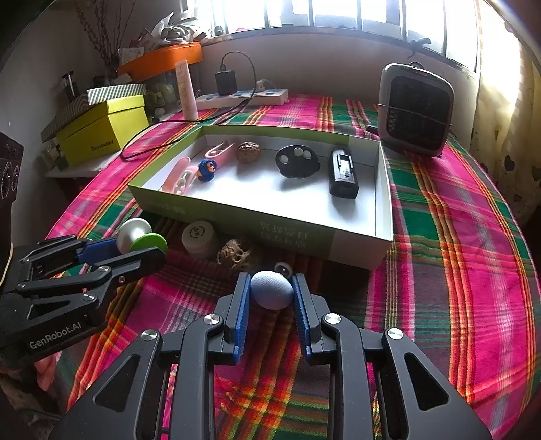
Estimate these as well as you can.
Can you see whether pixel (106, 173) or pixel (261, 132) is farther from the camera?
Pixel (106, 173).
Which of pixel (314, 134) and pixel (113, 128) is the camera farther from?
Pixel (113, 128).
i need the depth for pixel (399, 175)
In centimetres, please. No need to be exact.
21 centimetres.
